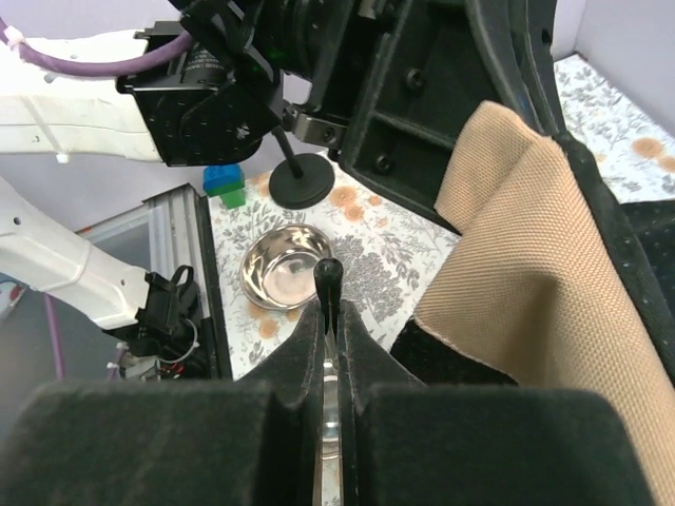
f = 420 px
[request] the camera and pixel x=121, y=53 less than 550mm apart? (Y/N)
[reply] Y.
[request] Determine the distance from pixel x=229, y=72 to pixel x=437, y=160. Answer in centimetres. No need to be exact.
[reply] Roughly 13cm.
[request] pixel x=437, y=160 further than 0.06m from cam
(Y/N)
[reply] Y.
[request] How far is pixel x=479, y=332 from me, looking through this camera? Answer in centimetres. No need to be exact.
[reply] It's roughly 12cm from the lens.
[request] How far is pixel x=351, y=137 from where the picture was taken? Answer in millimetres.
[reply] It's roughly 147mm from the lens.
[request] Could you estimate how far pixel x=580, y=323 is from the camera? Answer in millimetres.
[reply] The camera is 101mm from pixel x=580, y=323.
